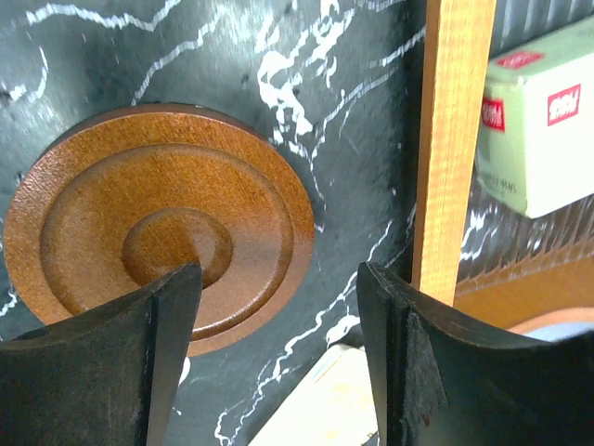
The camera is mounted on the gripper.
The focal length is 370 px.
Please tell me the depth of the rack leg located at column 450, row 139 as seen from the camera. roughly 13.5 cm
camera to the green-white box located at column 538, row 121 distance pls roughly 12.4 cm
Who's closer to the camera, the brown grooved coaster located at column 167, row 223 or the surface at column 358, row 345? the brown grooved coaster located at column 167, row 223
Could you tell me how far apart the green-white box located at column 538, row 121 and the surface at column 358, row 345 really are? roughly 14.6 cm
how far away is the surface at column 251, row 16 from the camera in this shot roughly 11.7 cm
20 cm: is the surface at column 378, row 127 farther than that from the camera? no
